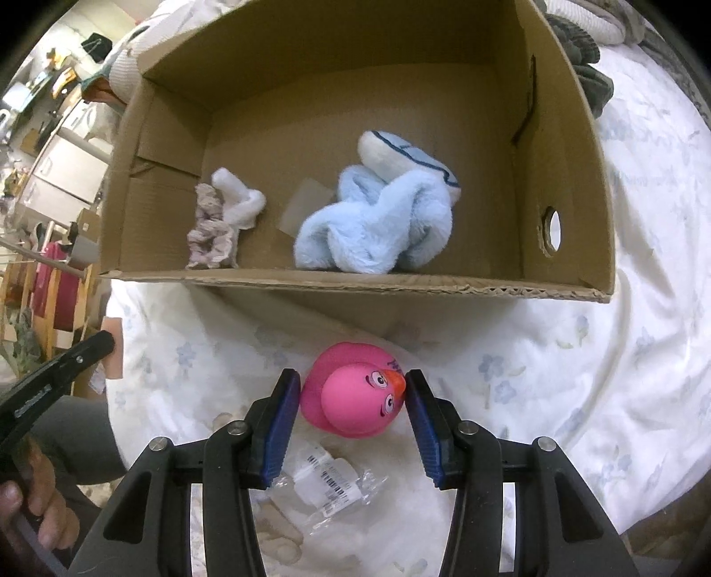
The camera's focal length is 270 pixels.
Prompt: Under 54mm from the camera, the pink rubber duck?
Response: No

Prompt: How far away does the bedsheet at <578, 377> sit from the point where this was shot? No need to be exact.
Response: 123mm

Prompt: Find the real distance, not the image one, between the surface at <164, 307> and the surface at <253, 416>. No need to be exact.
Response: 204mm

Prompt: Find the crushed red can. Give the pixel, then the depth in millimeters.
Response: No crushed red can in this image

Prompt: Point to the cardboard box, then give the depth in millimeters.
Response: <356, 284>, 80mm

